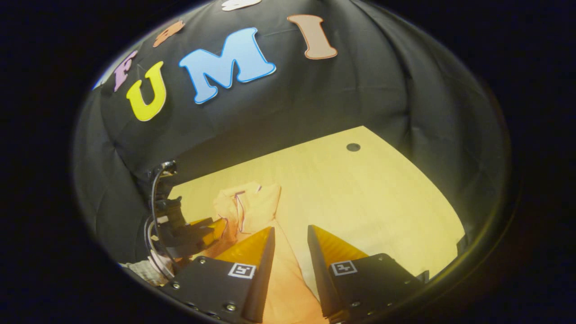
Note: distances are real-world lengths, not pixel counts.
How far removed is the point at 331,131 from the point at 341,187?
0.36m

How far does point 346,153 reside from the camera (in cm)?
50.7

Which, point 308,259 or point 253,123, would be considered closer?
point 308,259

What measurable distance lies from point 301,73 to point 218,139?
19.11 inches

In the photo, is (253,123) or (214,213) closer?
(214,213)

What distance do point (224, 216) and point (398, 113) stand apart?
975mm

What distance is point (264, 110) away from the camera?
55.1cm

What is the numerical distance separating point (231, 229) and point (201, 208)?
0.741ft

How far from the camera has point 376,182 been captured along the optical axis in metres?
0.36

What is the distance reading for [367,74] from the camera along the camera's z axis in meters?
0.46

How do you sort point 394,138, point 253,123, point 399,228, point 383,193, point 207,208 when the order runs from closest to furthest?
point 399,228 → point 383,193 → point 207,208 → point 253,123 → point 394,138

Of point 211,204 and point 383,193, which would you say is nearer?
point 383,193

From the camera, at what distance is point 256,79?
46.5 centimetres

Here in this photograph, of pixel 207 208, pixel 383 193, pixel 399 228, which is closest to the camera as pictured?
pixel 399 228

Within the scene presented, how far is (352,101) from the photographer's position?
0.55 metres

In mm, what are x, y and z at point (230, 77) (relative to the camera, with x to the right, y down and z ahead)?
(-235, -403, 442)

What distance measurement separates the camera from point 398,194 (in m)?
0.30

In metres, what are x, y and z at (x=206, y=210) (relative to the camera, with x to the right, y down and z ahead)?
(-0.307, 0.193, 0.456)

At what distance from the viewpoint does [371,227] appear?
10.53 inches

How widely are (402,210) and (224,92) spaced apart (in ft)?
2.46

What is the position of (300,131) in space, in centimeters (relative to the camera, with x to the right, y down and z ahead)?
(5.5, -17.3, 62.8)

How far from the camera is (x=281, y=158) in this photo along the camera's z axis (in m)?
0.61

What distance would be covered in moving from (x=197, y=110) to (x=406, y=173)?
835 millimetres
